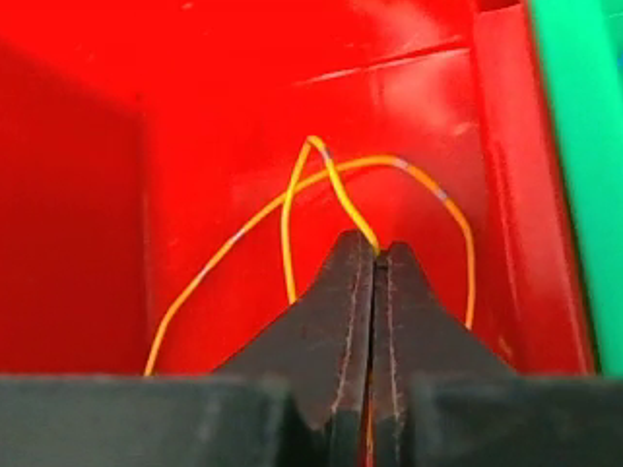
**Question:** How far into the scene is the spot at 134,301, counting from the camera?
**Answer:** 20.6 centimeters

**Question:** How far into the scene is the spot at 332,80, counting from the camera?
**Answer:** 20.2 centimeters

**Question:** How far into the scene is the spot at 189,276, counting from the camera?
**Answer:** 20.6 centimeters

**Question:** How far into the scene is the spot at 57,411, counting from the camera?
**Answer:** 3.6 centimeters

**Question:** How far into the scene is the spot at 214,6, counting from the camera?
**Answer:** 17.1 centimeters

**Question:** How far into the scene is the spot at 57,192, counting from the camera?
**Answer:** 18.4 centimeters

